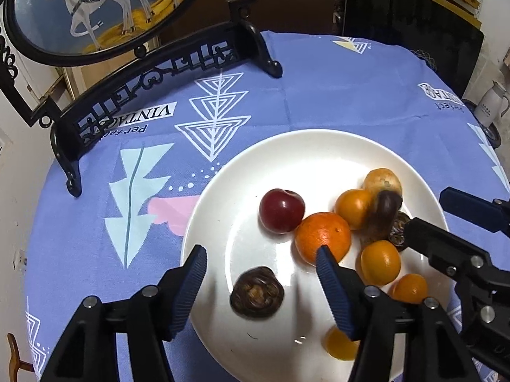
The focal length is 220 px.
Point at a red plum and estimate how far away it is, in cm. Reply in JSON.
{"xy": [282, 211], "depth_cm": 16.9}
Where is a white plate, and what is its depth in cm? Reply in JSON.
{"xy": [334, 147], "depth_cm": 21.5}
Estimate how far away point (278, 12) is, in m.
0.712
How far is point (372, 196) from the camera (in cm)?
17.3
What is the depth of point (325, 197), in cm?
20.9
